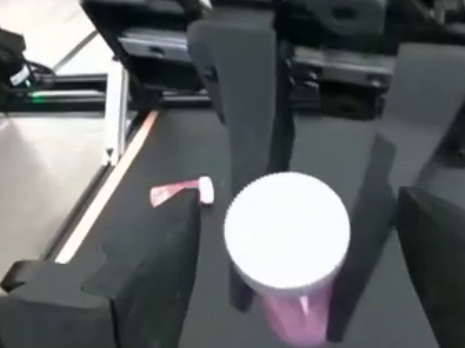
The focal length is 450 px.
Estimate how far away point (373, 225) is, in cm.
11.4
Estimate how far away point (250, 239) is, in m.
0.098
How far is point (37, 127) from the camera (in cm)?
228.8
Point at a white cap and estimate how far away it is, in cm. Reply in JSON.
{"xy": [287, 224], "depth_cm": 9.8}
